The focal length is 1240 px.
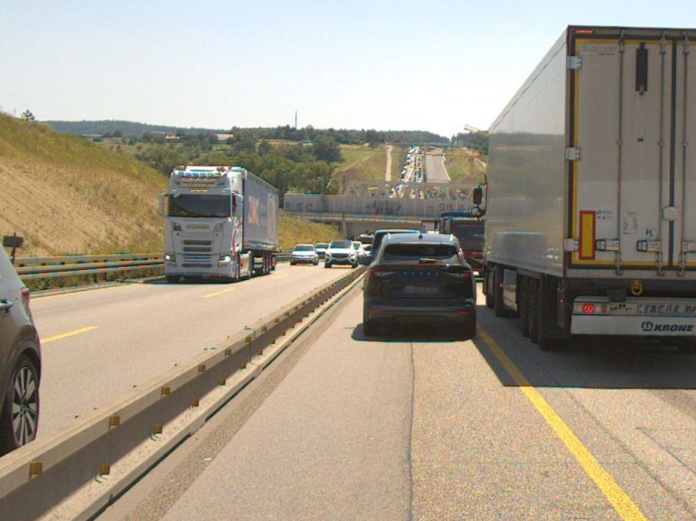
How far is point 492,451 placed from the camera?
8.95 m

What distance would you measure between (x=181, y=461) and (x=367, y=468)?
1.32 m

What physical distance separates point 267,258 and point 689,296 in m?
39.6

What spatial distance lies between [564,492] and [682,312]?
7520 millimetres

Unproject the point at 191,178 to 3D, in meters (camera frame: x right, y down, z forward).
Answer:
(-5.58, -2.81, 45.01)

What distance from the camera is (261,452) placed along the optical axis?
29.3ft

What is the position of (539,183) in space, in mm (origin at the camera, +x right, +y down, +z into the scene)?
(2767, -1061, 17756)

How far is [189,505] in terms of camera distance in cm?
728

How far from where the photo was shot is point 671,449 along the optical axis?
9.17 metres

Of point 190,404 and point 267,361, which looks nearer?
point 190,404

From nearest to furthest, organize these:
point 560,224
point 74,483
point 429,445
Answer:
point 74,483, point 429,445, point 560,224

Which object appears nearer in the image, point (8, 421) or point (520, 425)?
point (8, 421)

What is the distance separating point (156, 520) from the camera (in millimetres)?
6850

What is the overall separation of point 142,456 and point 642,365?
851 cm

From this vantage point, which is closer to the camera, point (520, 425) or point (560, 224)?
point (520, 425)

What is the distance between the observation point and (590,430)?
9.99 meters

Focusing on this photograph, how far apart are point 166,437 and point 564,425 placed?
338 cm

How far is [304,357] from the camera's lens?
16142mm

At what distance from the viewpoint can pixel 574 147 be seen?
14319 mm

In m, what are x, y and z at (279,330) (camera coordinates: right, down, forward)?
(-0.92, 0.90, 16.94)

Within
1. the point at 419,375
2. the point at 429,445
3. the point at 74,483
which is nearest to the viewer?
the point at 74,483

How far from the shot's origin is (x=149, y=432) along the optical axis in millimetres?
8435

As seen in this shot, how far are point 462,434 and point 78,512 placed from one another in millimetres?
4111
